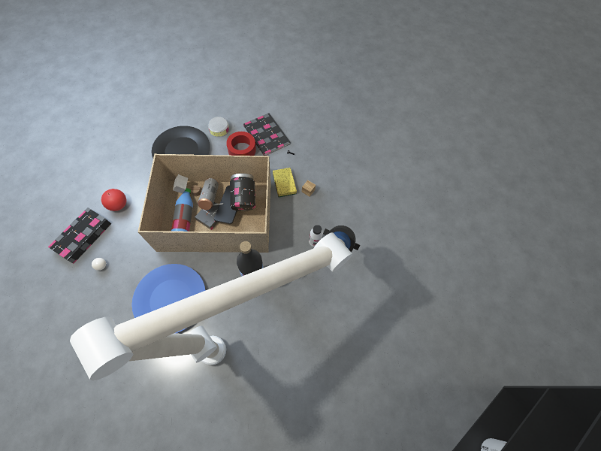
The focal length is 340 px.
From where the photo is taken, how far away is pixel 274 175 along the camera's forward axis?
134.7 cm

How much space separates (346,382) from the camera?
41.86 inches

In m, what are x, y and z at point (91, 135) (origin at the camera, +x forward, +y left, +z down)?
(1.421, 0.872, -0.374)

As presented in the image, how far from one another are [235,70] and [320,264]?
1242 mm

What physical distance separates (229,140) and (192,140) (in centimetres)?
17.0

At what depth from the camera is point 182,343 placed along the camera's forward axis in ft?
2.49

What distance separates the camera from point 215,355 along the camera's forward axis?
1047 millimetres

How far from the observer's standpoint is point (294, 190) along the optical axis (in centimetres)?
132.2

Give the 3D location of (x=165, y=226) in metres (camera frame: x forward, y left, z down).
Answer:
(1.257, 0.498, 0.004)

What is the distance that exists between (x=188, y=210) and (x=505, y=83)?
1.60m

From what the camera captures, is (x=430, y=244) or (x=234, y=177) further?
(x=430, y=244)

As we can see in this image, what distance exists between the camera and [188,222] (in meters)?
1.22

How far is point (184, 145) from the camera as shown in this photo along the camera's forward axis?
1416 mm

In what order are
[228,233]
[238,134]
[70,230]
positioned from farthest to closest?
[238,134]
[70,230]
[228,233]

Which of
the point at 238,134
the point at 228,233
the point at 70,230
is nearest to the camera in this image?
the point at 228,233

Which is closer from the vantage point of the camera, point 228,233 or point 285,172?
point 228,233

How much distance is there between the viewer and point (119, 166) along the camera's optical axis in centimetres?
136.3

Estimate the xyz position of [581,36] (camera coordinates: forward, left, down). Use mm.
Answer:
(1843, -1517, -1022)

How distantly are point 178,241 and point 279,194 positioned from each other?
40.9 cm

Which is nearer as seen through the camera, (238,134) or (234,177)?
(234,177)

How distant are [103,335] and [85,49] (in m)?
1.67

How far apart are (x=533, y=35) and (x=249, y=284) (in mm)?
2112

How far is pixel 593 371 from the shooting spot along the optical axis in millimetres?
1109
